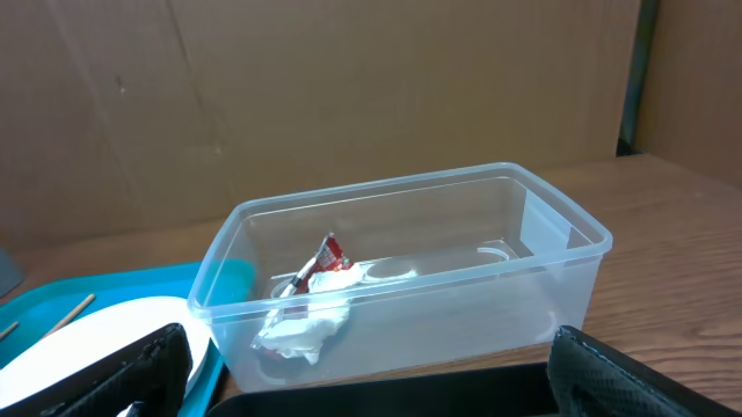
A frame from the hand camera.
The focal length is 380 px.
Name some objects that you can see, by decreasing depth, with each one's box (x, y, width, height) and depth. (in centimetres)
cardboard panel: [0, 0, 141, 248], 57.2 cm
cardboard panel: [173, 0, 466, 200], 55.6 cm
cardboard panel: [636, 0, 106, 186], 54.6 cm
cardboard panel: [49, 0, 186, 227], 51.3 cm
blue tray: [0, 263, 224, 154], 44.3 cm
clear plastic container: [188, 163, 424, 229], 43.1 cm
white plate: [0, 297, 210, 112], 36.3 cm
crumpled plastic wrapper: [253, 264, 111, 101], 27.5 cm

